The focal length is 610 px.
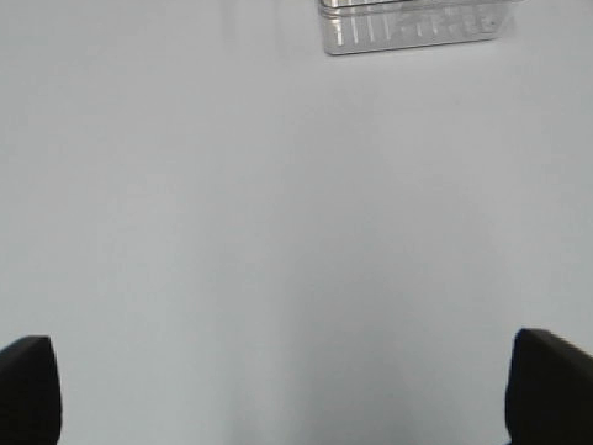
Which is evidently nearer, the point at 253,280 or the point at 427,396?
the point at 427,396

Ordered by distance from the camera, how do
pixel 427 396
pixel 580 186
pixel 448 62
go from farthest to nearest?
pixel 448 62, pixel 580 186, pixel 427 396

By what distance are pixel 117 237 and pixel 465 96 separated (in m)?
0.243

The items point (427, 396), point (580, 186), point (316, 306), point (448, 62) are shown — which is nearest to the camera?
point (427, 396)

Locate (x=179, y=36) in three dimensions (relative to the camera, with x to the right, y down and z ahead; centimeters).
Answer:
(-8.4, -13.3, 43.2)

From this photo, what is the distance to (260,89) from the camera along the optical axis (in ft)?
1.356

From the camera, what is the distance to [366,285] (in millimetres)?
355

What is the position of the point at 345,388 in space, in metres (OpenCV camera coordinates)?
(0.026, 0.090, 0.330)

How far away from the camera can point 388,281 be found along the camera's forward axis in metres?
0.356

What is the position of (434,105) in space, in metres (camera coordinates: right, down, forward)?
(0.092, -0.078, 0.406)

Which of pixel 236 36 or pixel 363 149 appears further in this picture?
pixel 236 36

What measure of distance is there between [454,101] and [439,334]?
0.159 metres

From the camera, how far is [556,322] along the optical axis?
13.57 inches

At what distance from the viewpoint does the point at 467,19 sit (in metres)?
0.406

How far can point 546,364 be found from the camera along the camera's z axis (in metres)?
0.107

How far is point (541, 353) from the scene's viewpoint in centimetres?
10.9

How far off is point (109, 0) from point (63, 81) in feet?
0.249

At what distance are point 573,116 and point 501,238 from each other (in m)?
0.104

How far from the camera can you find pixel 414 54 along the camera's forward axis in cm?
42.4

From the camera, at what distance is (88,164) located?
390 mm

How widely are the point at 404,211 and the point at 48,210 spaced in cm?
22.1

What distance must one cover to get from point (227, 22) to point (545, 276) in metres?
0.273
